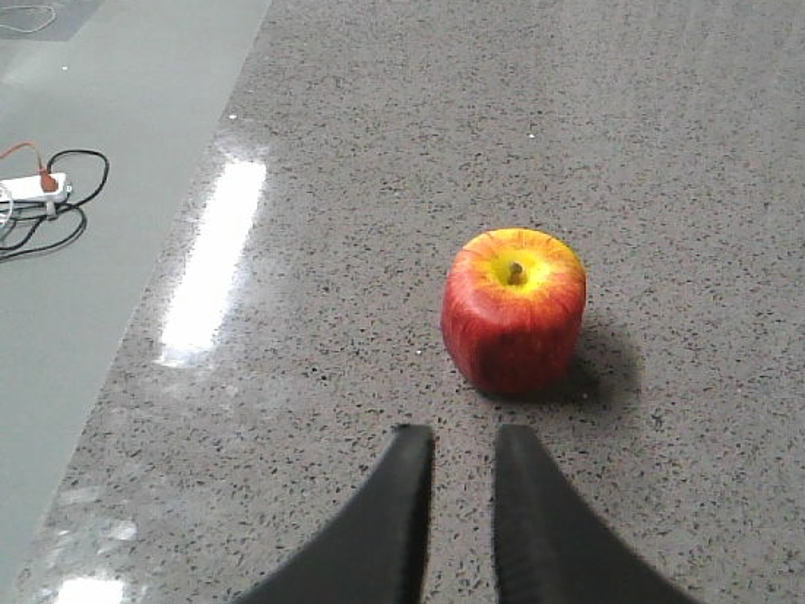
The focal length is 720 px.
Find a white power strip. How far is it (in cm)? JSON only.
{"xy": [24, 189], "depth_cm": 173.3}
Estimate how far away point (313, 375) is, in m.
0.348
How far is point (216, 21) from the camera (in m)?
2.421
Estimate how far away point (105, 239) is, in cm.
166.5
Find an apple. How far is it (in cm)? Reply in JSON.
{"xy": [517, 282], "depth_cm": 31.7}
